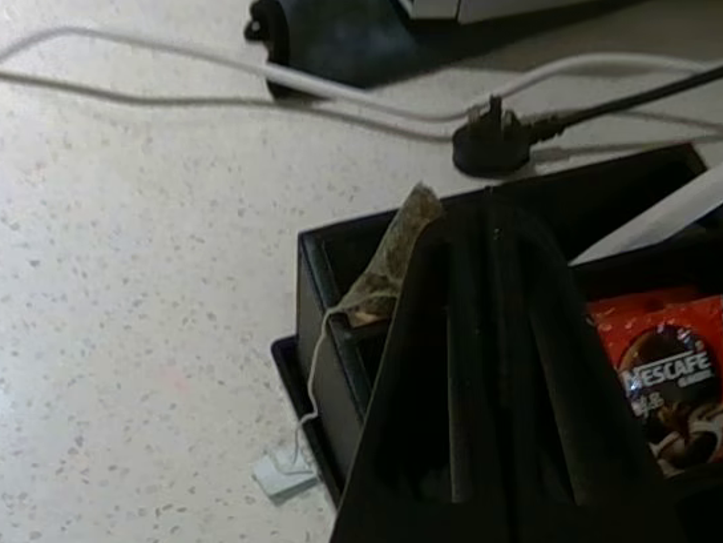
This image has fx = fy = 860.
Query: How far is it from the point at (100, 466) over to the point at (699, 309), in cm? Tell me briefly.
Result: Just about 23 centimeters.
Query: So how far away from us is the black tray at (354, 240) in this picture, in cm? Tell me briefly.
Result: It's about 29 centimeters away.
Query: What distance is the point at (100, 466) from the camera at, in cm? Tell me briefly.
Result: The camera is 33 centimeters from the point at (100, 466).
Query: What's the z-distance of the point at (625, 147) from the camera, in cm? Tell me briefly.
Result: 47 centimeters from the camera.
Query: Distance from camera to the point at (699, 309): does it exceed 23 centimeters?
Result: Yes
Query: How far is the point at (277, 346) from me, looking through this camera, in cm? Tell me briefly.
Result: About 35 centimeters.
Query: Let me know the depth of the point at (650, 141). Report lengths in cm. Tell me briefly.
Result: Depth: 47 centimeters.
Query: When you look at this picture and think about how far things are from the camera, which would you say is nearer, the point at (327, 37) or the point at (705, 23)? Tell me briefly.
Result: The point at (327, 37) is in front.
